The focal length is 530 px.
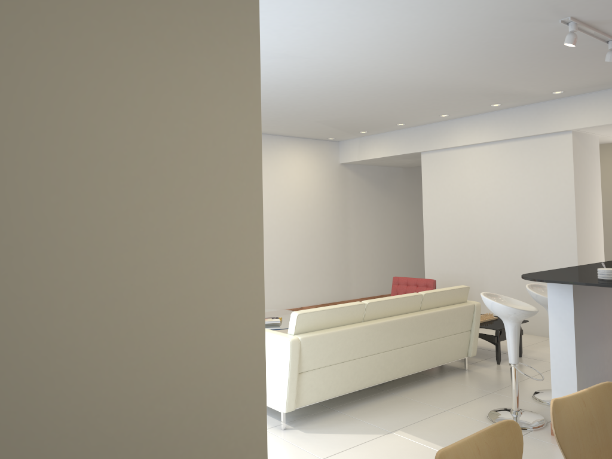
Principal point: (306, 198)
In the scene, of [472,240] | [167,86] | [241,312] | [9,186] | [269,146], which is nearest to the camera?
[9,186]

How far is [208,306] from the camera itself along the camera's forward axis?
1.96m

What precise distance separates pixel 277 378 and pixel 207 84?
9.45ft

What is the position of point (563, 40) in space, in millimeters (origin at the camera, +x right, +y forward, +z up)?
(2280, 4677, 1396)

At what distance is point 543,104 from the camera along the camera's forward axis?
23.5ft

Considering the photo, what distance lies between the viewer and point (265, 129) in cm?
882

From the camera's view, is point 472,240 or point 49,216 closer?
point 49,216

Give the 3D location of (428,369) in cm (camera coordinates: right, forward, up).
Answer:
(123, 532, -172)

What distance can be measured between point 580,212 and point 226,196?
631 centimetres

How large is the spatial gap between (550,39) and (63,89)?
4284 millimetres

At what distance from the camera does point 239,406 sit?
6.64 feet

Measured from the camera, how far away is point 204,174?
6.48 feet

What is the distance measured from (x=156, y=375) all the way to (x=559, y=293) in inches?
127

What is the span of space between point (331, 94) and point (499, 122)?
9.10 ft

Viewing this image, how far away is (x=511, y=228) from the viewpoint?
7.60 meters

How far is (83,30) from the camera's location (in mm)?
1727

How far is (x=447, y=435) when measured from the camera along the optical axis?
401cm

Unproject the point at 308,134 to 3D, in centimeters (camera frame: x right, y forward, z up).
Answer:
(4, 946, 114)

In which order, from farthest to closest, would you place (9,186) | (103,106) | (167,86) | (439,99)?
(439,99)
(167,86)
(103,106)
(9,186)

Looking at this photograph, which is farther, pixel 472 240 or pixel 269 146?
pixel 269 146

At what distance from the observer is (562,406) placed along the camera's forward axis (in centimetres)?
220

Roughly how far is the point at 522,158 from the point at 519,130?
1.31ft

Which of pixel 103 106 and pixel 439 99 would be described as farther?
pixel 439 99
